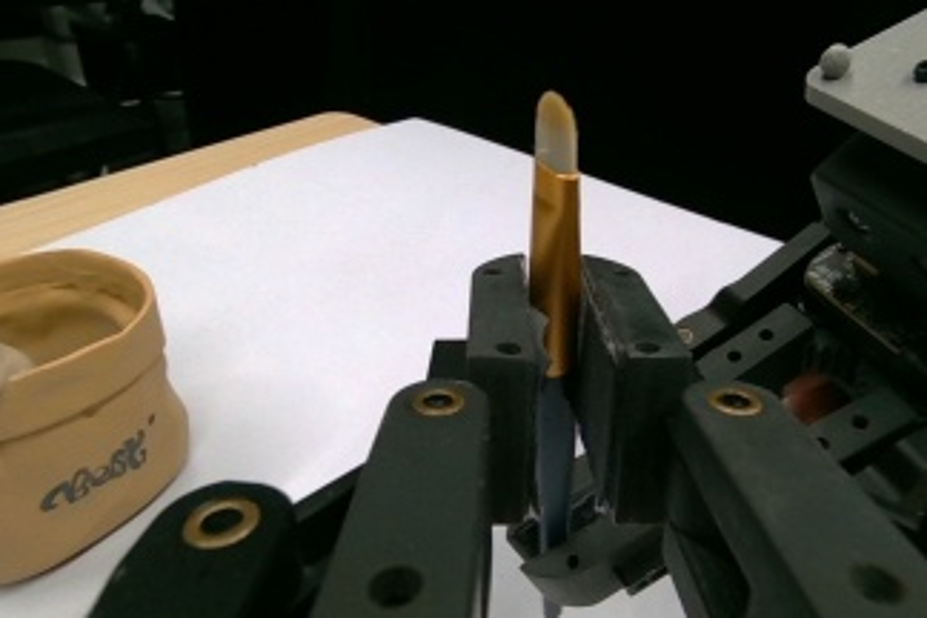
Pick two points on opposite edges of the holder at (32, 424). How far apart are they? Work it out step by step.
Actual span ≈ 10.5 cm
Opposite edges: (45, 253), (45, 570)
Apparent span = 570 − 253 = 317 px
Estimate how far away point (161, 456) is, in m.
0.219
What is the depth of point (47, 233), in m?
0.390
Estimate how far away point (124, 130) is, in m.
1.019
